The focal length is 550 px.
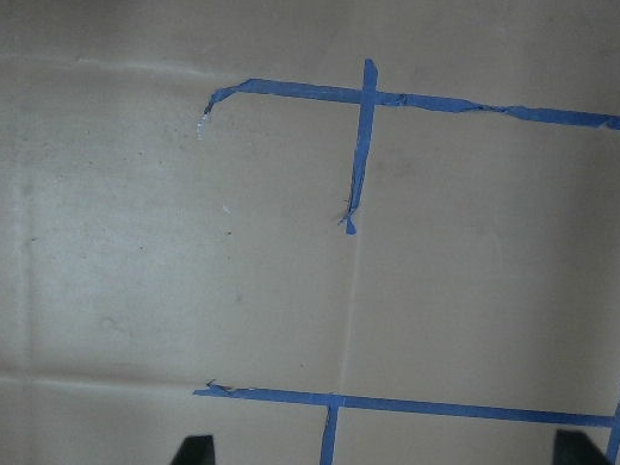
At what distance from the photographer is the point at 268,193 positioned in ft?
1.382

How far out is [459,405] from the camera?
0.451 metres

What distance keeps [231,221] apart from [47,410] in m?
0.222

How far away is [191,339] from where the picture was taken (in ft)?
1.461

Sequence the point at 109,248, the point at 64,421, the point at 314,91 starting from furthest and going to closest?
the point at 64,421 → the point at 109,248 → the point at 314,91

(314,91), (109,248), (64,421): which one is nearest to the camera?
(314,91)

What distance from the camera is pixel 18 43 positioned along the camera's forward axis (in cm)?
40.5

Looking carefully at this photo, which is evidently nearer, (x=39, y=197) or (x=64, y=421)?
(x=39, y=197)

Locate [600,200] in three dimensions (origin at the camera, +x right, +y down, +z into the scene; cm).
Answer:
(22.3, -2.4, 41.5)

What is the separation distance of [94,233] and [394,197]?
229 millimetres

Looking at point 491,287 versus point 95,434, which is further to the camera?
point 95,434

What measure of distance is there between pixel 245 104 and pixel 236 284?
0.137 metres

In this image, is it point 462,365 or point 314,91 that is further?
point 462,365

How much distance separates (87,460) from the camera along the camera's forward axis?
1.539 feet

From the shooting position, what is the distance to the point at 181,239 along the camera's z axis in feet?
1.410

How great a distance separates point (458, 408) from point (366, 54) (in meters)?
0.291

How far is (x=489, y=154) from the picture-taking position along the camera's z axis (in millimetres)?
411

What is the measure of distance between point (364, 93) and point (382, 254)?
0.122 metres

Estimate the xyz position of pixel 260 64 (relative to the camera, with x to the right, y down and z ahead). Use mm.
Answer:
(-35, -120, 403)

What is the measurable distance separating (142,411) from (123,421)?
0.72 inches

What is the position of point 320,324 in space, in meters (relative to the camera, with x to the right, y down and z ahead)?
(0.008, 0.074, 0.440)

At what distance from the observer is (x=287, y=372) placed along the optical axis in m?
0.449

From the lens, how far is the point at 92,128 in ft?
1.363
